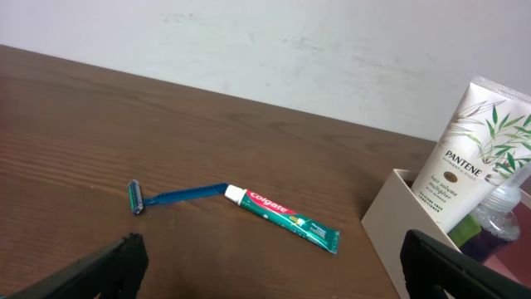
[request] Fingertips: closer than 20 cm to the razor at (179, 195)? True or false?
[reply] false
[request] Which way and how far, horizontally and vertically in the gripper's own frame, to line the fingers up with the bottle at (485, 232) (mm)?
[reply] Go 211 mm to the right and 112 mm down.
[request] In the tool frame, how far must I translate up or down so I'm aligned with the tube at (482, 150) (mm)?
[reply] In the tool frame, the vertical correction needed to align with the tube at (482, 150) is 31 mm down.
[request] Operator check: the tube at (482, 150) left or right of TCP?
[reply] Right, that's it.
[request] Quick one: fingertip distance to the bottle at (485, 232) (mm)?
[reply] roughly 270 mm
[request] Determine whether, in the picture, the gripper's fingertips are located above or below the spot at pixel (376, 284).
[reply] In the picture, the gripper's fingertips are above the spot at pixel (376, 284).
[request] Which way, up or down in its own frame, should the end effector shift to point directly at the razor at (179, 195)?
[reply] For pointing at the razor at (179, 195), the required vertical shift in gripper coordinates is down.
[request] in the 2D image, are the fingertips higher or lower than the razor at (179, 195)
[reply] The fingertips are lower in the 2D image.
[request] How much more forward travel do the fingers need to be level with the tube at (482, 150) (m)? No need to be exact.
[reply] 0.14 m in the pointing direction.
